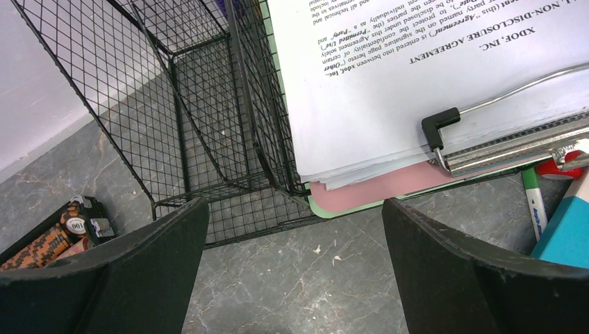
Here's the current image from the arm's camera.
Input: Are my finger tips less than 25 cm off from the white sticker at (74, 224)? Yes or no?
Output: No.
